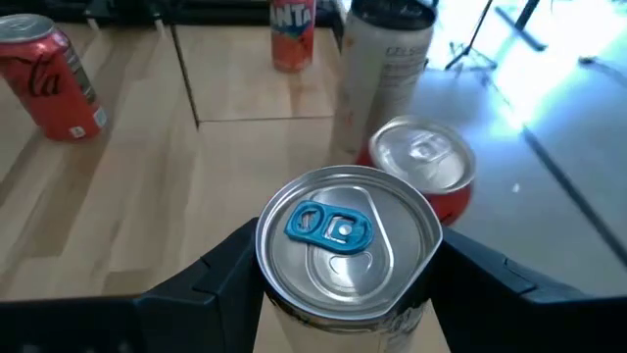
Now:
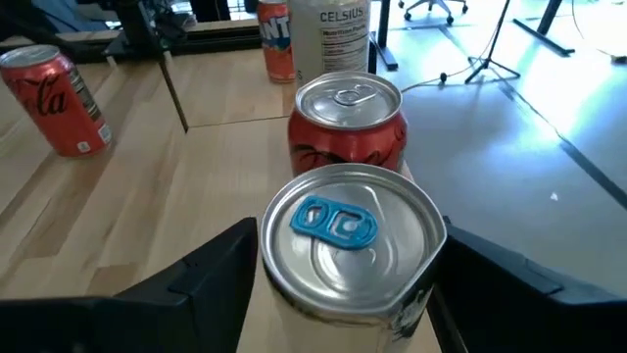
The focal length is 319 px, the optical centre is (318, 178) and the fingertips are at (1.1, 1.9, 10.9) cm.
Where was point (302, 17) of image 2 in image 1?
[364, 47]
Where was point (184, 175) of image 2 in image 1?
[202, 175]
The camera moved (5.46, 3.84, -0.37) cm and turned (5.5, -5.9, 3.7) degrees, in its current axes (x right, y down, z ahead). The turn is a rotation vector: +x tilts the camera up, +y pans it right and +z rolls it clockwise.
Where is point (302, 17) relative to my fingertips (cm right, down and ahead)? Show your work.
In image 1: (364, 47)
Lens distortion: small
Corrected for the turn = (364, 47) rotated by (-5.5, 5.9, -3.7) degrees = (388, 76)
Disparity in x = 388 − 302 = 86 px
Pixels from centre = 388 − 318 = 70 px
Depth = (focal length × move right − pixels from centre × move ahead) ÷ disparity = (319 × 5.46 − 70 × (-0.37)) ÷ 86 = (1741.74 − (-25.9)) ÷ 86 = 1767.64 ÷ 86 = 20.6 cm
Right of the camera = (x − centre x) × depth ÷ focal length = (302 − 318) × 20.6 ÷ 319 = -1.0 cm
Down from the camera = (y − centre y) × depth ÷ focal length = (17 − 178) × 20.6 ÷ 319 = -10.4 cm
From the fingertips = (right, down, depth) − fingertips = (-1.0, -10.4, 20.6) − (1.1, 1.9, 10.9) = (-2.1, -12.3, 9.7) cm
Is that point where the fingertips would close? no
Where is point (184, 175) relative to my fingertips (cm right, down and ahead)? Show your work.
In image 1: (202, 175)
Lens distortion: small
Corrected for the turn = (202, 175) rotated by (-5.5, 5.9, -3.7) degrees = (239, 212)
Disparity in x = 239 − 184 = 55 px
Pixels from centre = 239 − 318 = -79 px
Depth = (focal length × move right − pixels from centre × move ahead) ÷ disparity = (319 × 5.46 − (-79) × (-0.37)) ÷ 55 = (1741.74 − 29.23) ÷ 55 = 1712.51 ÷ 55 = 31.1 cm
Right of the camera = (x − centre x) × depth ÷ focal length = (184 − 318) × 31.1 ÷ 319 = -13.1 cm
Down from the camera = (y − centre y) × depth ÷ focal length = (175 − 178) × 31.1 ÷ 319 = -0.3 cm
From the fingertips = (right, down, depth) − fingertips = (-13.1, -0.3, 31.1) − (1.1, 1.9, 10.9) = (-14.2, -2.2, 20.2) cm
Is that point where the fingertips would close? no
